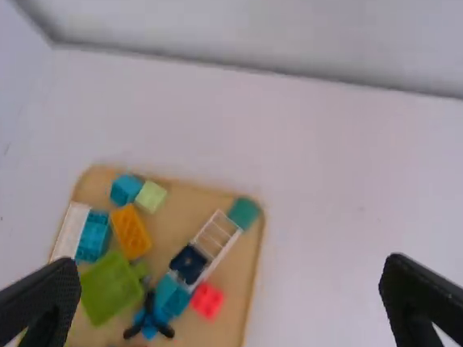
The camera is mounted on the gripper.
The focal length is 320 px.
What is the forward (approach-axis) distance from the jaw tips to the orange block at column 130, row 232?

245mm.

How close are the fingertips to the pale green block at column 152, row 195, distance-wise?

331mm.

What side-to-side motion aligns the claw with the orange block at column 130, row 232?

126mm to the left.

